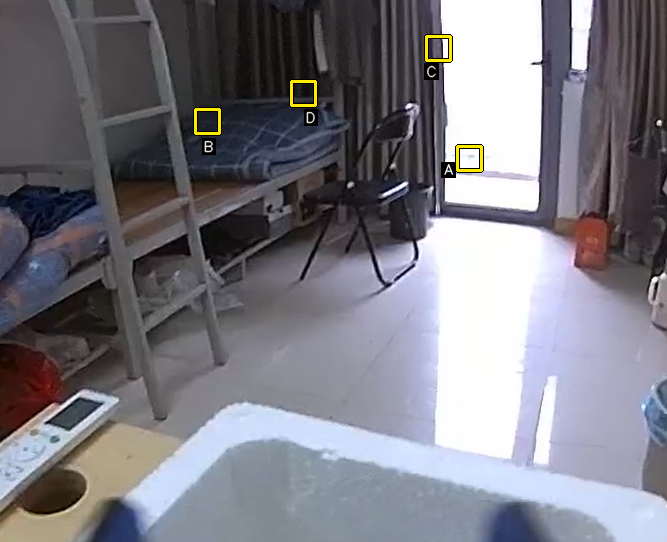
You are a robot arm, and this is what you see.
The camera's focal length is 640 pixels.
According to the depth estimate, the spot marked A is 12.0 feet from the camera.
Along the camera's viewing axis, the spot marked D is 12.2 feet out.
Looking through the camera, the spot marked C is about 11.2 feet away.
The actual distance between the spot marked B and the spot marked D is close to 2.1 feet.
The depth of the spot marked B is 11.1 feet.
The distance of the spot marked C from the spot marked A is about 2.2 feet.
